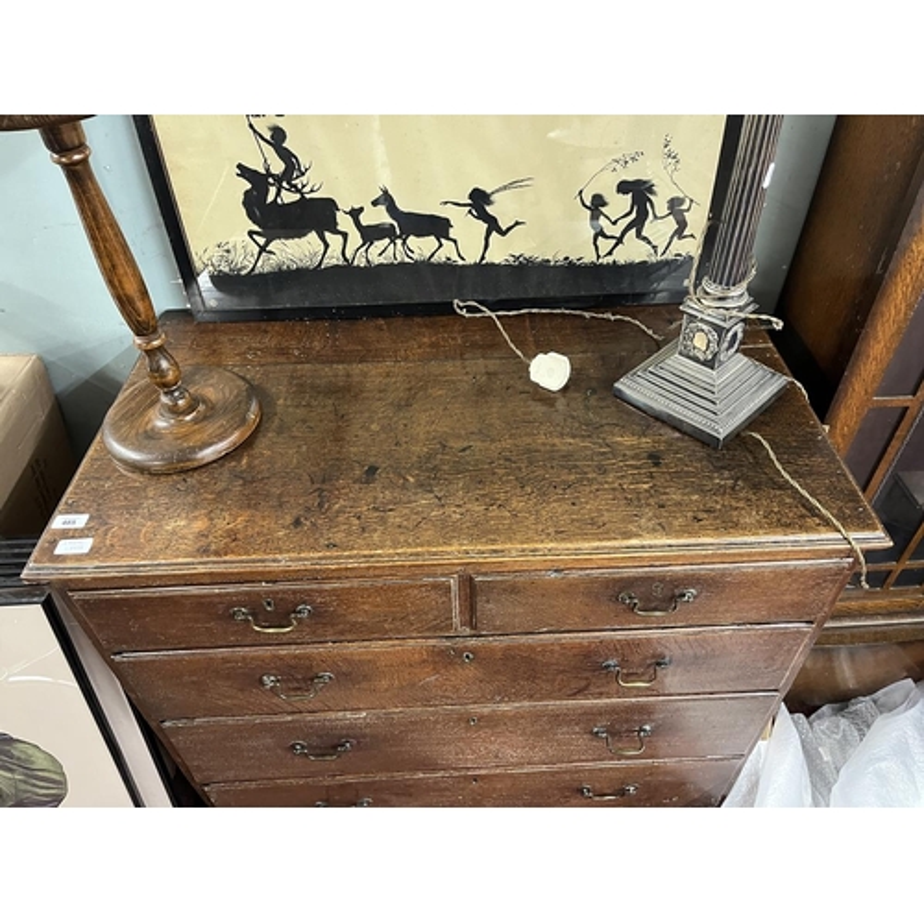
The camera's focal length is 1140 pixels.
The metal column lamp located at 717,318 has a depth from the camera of 123 centimetres.
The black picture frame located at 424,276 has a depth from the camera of 142 centimetres.
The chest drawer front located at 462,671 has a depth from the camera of 130 centimetres.
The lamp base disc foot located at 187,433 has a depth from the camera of 125 centimetres.
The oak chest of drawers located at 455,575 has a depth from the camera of 119 centimetres.
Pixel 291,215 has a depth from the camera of 136 centimetres.
